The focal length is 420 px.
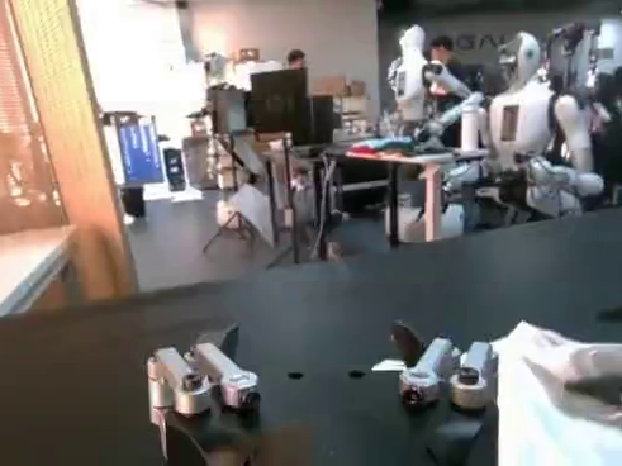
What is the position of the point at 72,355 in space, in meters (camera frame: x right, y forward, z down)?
(-0.258, 0.442, 0.133)

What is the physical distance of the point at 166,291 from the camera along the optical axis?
1.909 ft

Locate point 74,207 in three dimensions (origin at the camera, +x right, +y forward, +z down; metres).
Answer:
(-0.638, 1.099, -0.070)

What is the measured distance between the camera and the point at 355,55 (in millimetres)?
5381

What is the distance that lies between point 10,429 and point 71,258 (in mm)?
778

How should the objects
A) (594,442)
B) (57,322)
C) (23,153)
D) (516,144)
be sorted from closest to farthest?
1. (594,442)
2. (57,322)
3. (23,153)
4. (516,144)

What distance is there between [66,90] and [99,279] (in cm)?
47.7

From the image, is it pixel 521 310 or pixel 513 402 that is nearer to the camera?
pixel 513 402

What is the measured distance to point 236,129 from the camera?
313.1 centimetres

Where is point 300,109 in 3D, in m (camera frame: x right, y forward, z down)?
(-0.059, 2.380, -0.704)

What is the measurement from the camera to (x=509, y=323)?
427 millimetres

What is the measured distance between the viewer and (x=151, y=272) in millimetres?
3069

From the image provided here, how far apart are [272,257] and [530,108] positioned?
193.6 cm

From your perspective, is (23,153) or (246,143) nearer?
(23,153)

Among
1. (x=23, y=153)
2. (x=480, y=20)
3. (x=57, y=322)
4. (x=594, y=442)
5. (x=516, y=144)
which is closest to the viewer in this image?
(x=594, y=442)

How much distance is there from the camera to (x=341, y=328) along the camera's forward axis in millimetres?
446

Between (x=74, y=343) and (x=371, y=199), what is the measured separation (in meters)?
3.931

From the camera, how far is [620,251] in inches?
22.72

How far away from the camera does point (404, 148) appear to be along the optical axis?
1.954 metres

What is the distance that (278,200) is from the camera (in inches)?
148.73

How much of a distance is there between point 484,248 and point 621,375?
0.325m

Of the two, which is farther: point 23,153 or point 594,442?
point 23,153

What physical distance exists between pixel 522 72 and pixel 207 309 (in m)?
1.951
